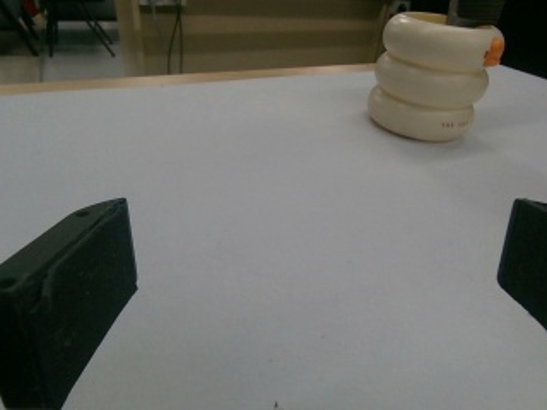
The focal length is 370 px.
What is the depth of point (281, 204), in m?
0.245
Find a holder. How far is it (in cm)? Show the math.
Location: (435, 77)
Edge pixels: (418, 138), (447, 22)
Size in the image = sqrt((447 - 418)**2 + (138 - 22)**2) = 120 px
Real size ~ 9.7 cm
Depth = focal length * real size / size in the image = 370 * 9.7 / 120 = 29.9 cm
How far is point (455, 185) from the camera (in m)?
0.289
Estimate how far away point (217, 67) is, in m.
1.563
